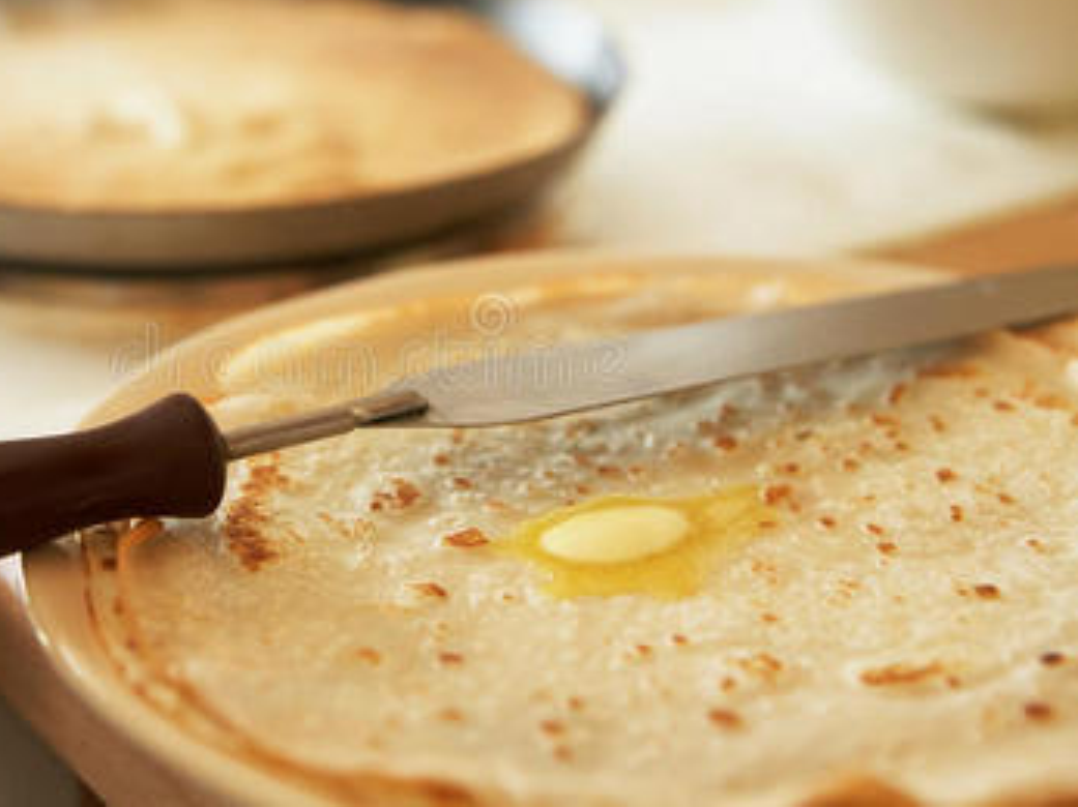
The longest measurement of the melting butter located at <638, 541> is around 55 millimetres.
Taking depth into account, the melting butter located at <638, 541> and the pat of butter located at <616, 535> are 5 millimetres apart.
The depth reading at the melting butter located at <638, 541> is 546 millimetres.
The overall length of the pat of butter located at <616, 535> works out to 30 millimetres.
